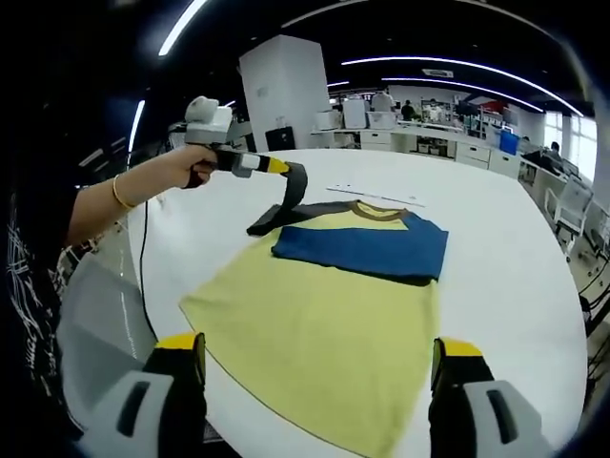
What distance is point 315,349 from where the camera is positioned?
0.208 meters

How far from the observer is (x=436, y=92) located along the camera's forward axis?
3.732 meters

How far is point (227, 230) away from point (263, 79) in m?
3.108

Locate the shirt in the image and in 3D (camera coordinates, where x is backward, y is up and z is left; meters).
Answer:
[334,315], at (-0.243, -0.089, -0.024)

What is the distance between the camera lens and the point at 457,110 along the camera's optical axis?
11.652ft

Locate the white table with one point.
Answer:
(515, 239)

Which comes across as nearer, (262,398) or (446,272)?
(262,398)

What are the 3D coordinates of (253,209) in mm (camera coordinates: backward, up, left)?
(-554, 102, 179)

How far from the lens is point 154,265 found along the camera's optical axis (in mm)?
396

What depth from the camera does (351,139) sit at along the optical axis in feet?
9.405

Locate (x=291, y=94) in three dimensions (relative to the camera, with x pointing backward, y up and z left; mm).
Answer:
(-2323, 2184, 350)

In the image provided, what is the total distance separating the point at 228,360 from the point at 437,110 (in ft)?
21.158

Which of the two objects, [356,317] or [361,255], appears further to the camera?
[361,255]

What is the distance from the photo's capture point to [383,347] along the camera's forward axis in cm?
19.5

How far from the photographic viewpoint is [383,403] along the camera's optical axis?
5.64 inches

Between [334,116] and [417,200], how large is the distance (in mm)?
2369

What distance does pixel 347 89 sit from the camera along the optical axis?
15.912 feet

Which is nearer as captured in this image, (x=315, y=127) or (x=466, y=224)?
(x=466, y=224)

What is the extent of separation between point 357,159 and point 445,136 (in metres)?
1.729
